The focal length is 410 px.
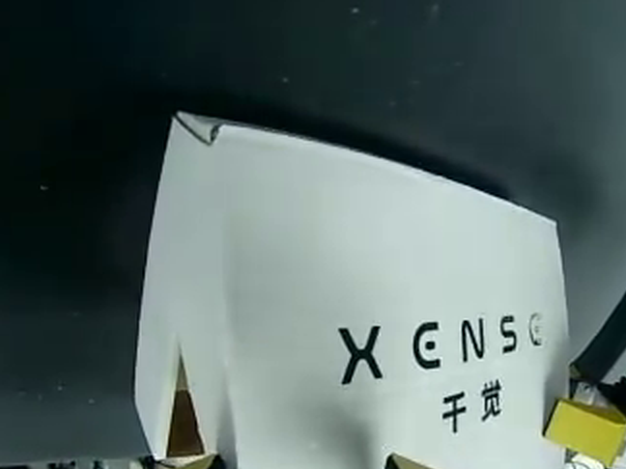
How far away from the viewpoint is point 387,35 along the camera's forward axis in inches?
5.94

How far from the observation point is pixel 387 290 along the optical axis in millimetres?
138

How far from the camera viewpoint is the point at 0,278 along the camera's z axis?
123mm

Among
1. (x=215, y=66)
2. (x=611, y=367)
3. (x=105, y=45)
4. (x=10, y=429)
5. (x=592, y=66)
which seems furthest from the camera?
(x=611, y=367)

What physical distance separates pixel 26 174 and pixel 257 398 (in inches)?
4.25

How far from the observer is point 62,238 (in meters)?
0.13

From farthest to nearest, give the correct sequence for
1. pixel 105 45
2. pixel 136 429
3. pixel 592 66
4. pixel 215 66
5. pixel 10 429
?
pixel 592 66
pixel 136 429
pixel 10 429
pixel 215 66
pixel 105 45

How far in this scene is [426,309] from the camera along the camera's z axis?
0.487 feet

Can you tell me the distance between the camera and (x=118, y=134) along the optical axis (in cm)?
12.5

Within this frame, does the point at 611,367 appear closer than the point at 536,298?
No

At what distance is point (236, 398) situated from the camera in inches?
3.99

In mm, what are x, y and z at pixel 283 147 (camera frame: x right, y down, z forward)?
(-9, -26, 117)

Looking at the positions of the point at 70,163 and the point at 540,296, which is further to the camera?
the point at 540,296

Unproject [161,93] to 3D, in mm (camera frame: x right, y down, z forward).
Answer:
(-50, -50, 126)

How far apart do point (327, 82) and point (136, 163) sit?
0.251 ft

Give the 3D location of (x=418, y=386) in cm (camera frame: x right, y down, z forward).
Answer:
(4.0, 5.5, 14.0)

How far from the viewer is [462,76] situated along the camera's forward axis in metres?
0.18

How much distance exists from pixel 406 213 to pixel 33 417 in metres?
0.20

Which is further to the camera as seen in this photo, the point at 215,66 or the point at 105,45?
the point at 215,66

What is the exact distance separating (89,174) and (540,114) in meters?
0.23

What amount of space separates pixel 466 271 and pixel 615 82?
0.734 feet

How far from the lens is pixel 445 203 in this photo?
16.5 cm

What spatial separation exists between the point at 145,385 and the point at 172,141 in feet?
0.34
